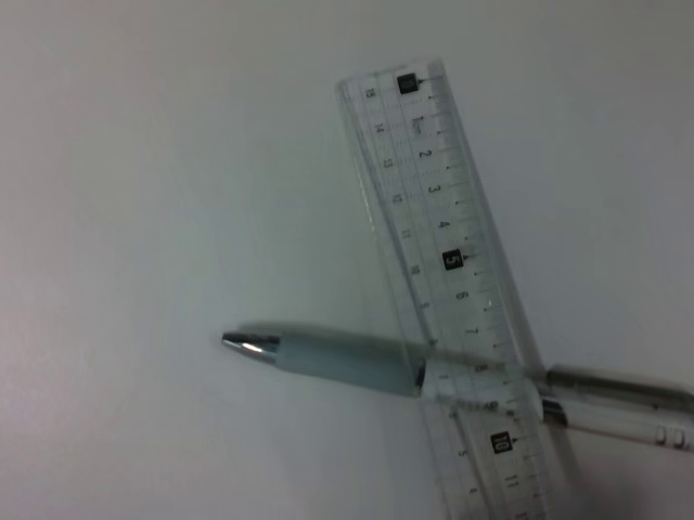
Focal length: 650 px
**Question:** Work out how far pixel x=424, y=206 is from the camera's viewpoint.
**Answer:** 18.2 centimeters

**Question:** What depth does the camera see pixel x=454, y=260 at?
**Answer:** 18.2 centimeters

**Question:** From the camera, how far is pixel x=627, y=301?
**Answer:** 18.2 centimeters

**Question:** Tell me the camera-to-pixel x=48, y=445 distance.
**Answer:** 18.8 centimeters

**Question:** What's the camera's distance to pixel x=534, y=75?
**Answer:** 17.9 centimeters

